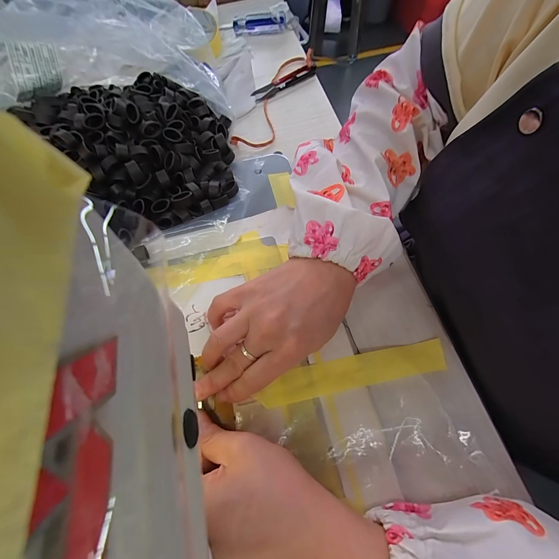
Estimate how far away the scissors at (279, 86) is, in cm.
38.2
